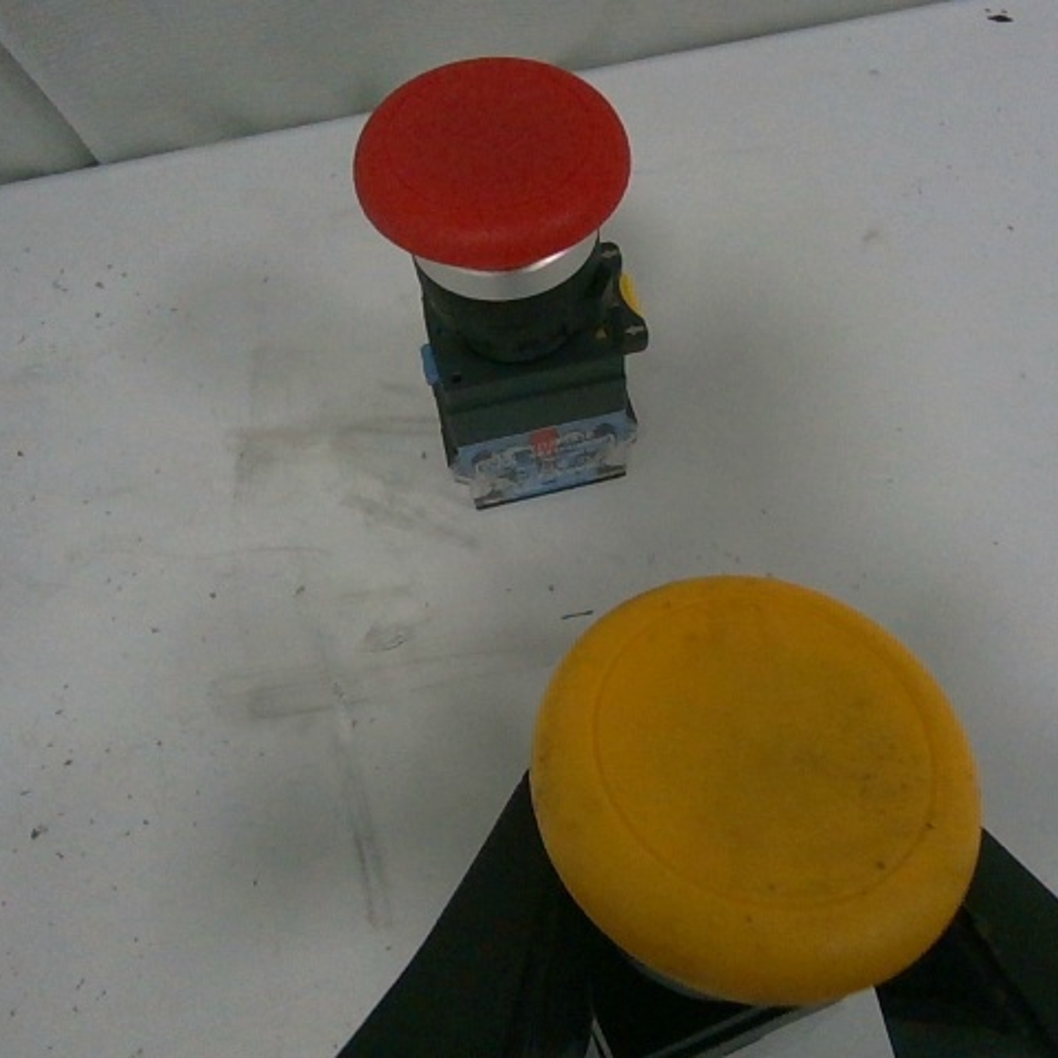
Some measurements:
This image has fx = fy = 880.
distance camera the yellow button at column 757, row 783 67 mm
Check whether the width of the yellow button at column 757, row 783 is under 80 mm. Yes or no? yes
